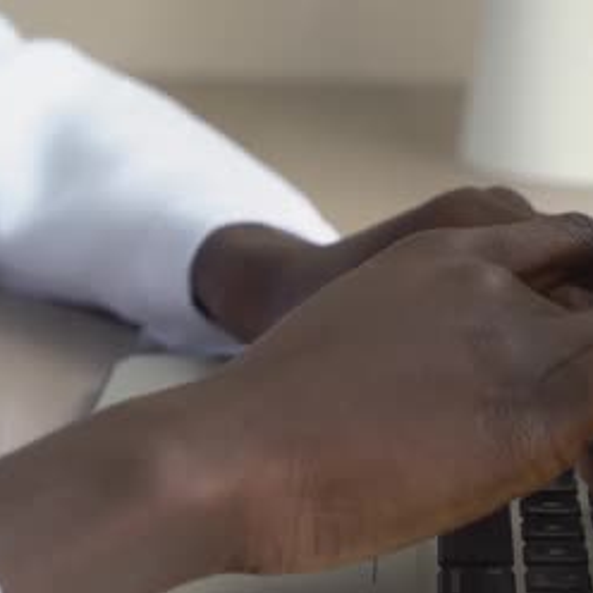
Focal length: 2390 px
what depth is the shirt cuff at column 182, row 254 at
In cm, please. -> It's roughly 78.6 cm from the lens.
